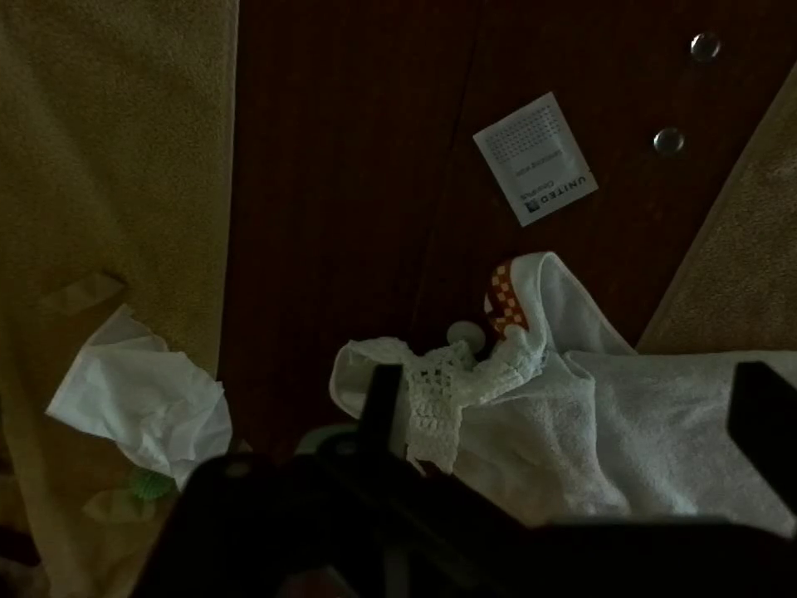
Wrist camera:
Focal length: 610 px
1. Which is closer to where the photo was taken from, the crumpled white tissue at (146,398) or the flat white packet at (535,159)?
The flat white packet.
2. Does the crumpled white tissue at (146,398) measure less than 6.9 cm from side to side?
Nope.
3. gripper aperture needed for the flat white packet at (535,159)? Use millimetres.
Approx. 64 mm.
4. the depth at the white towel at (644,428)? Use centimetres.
Approx. 53.0 cm.
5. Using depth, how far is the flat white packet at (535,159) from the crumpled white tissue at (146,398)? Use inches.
Approx. 15.1 in.
